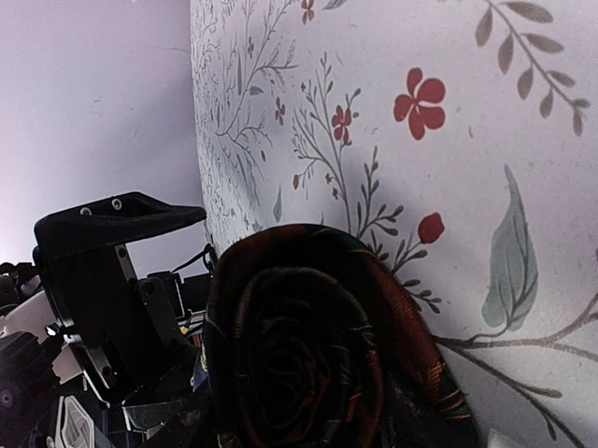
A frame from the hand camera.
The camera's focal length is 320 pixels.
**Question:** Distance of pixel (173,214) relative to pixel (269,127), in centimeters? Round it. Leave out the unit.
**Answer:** 7

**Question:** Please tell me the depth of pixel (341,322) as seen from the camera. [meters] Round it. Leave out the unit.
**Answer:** 0.09

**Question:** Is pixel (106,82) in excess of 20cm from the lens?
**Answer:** yes

